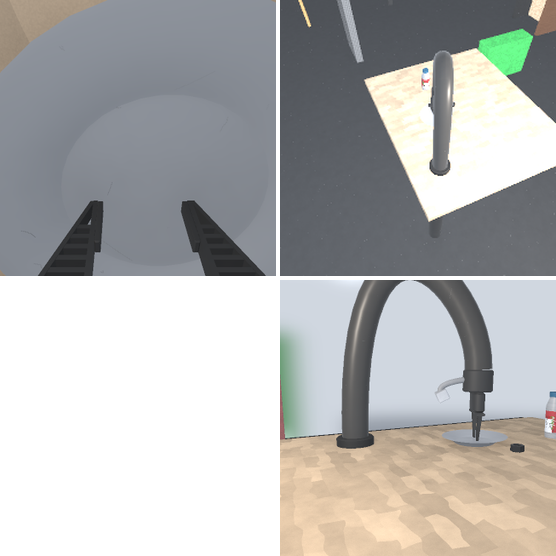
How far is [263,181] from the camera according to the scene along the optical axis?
12.6 cm

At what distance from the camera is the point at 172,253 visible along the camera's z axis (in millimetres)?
141

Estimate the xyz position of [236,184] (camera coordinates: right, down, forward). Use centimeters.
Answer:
(4.2, 2.0, 12.6)

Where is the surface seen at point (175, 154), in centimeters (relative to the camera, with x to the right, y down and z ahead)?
(1.5, 0.7, 11.7)

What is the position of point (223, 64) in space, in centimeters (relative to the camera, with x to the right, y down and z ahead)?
(2.8, -2.4, 9.6)

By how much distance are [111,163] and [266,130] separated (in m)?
0.062

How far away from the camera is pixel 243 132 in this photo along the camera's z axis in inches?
4.52

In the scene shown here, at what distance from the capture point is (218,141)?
0.116 meters

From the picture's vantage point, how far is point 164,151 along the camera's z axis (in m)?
0.116

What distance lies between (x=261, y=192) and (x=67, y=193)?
0.279 ft

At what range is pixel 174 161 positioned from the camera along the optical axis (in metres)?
0.119

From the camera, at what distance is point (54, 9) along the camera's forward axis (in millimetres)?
94

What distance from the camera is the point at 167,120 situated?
111 mm

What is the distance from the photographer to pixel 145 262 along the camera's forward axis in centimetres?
14.3

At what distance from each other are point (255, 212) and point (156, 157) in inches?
2.16

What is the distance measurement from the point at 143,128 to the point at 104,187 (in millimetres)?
32
